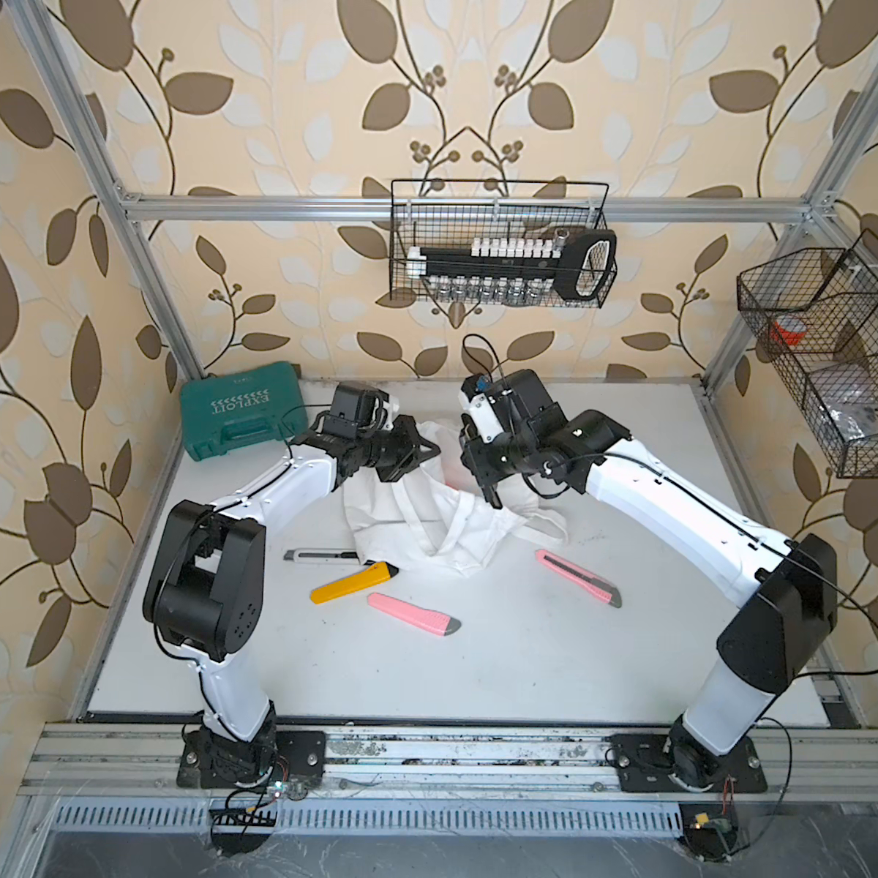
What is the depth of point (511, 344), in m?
1.187
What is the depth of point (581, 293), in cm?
89.2
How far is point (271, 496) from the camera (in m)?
0.560
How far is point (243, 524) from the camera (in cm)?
51.4
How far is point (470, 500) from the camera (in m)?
0.848
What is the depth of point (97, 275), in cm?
91.5
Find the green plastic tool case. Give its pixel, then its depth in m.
(254, 405), 1.119 m
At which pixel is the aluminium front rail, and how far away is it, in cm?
(795, 767), 72.0 cm
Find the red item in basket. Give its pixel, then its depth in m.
(785, 328), 0.888 m
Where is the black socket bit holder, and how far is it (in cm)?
(488, 271), 87.3 cm
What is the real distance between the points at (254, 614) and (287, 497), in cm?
12.1
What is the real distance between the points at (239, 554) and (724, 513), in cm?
44.3
